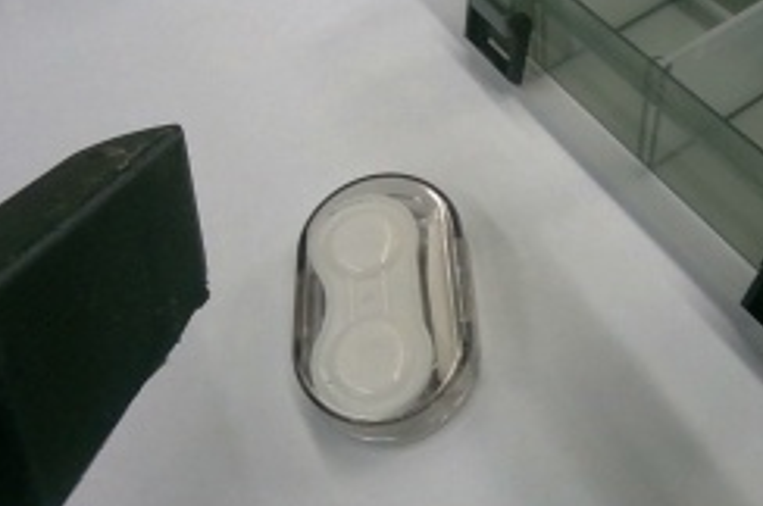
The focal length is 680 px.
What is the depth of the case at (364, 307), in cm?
15.7
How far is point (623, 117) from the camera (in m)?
0.18
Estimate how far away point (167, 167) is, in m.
0.08
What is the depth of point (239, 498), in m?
0.15
